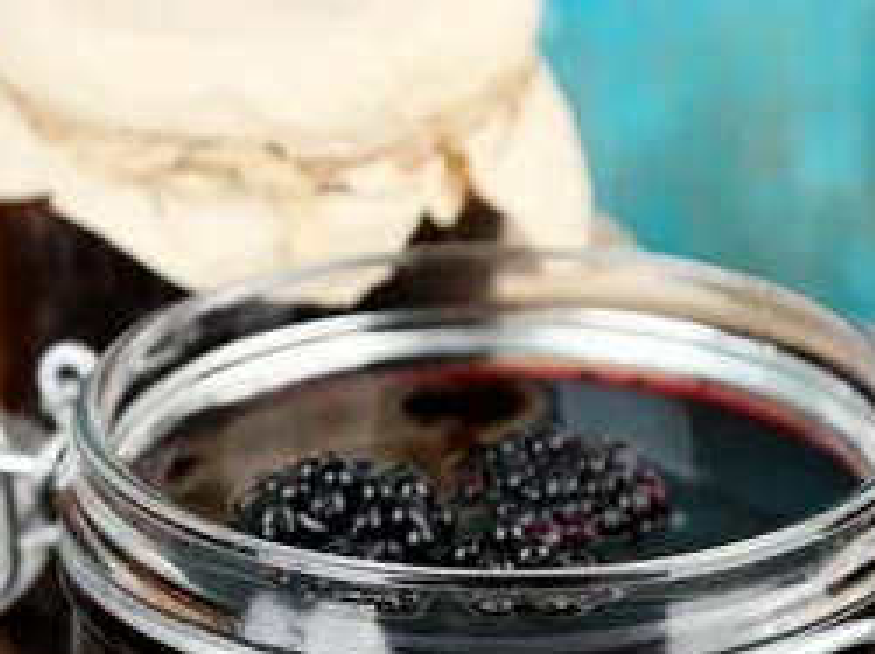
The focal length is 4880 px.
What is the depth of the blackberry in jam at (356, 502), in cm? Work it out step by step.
Endpoints: (235, 505), (451, 537)
Physical size ≈ 2.3 cm
Apparent size = sqrt((451 - 235)^2 + (537 - 505)^2) = 218 px
Depth = focal length * physical size / apparent size = 4880 * 2.3 / 218 = 51.5 cm
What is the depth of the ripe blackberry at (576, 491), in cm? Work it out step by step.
Endpoints: (453, 466), (673, 502)
Physical size ≈ 2.3 cm
Apparent size = sqrt((673 - 453)^2 + (502 - 466)^2) = 223 px
Depth = focal length * physical size / apparent size = 4880 * 2.3 / 223 = 50.3 cm
